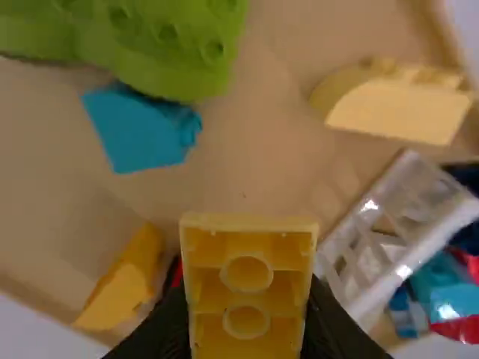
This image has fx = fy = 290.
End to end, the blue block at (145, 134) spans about 3.6 centimetres.
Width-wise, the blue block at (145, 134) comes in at 2.5 centimetres.
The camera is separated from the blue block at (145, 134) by 9.8 centimetres.
